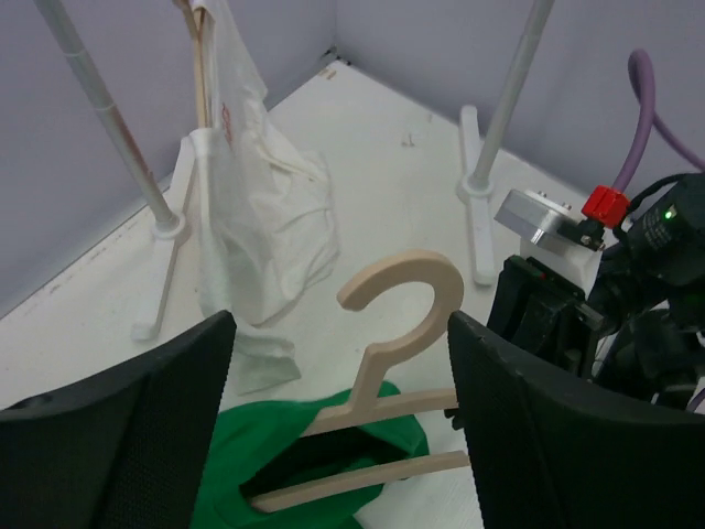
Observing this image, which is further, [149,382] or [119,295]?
[119,295]

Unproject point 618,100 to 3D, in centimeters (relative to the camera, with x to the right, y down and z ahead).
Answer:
(39.6, -25.5, 64.9)

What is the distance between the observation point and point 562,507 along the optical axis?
0.070 meters

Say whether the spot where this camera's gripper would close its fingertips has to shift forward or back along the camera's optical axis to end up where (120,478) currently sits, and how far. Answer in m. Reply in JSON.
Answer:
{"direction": "back", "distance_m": 0.072}

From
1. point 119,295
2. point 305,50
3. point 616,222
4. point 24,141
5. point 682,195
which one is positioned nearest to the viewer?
point 616,222

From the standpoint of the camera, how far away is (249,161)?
2.212 ft

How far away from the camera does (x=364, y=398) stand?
25.9 cm

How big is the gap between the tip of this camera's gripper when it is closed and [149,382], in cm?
7.0

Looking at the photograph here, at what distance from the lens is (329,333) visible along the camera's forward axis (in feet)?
2.029

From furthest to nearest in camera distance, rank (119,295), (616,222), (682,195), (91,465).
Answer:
1. (119,295)
2. (682,195)
3. (616,222)
4. (91,465)

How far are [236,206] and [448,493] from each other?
0.429 metres

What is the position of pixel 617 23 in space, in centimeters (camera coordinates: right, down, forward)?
(35.4, -33.5, 58.2)

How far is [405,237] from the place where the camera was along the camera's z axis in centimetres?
69.8

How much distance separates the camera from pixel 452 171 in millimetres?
766

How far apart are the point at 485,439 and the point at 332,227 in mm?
580

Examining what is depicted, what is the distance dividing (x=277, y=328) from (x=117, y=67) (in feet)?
1.393

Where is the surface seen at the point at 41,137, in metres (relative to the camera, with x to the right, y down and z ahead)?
(-0.417, -0.171, 0.557)

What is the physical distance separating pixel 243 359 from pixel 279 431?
32.7 centimetres

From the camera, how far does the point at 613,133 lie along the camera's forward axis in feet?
2.257

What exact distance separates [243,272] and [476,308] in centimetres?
34.7

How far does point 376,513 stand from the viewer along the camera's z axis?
0.512m

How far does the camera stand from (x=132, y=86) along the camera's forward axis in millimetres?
618

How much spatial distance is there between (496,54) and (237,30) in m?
0.437

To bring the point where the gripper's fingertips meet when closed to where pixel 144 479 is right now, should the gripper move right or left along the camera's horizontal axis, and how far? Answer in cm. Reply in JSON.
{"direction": "left", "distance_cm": 3.5}

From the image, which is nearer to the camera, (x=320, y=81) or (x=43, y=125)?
(x=43, y=125)

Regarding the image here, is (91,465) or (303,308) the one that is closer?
(91,465)

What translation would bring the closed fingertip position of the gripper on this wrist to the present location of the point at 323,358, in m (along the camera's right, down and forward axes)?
(-0.042, 0.103, 0.453)
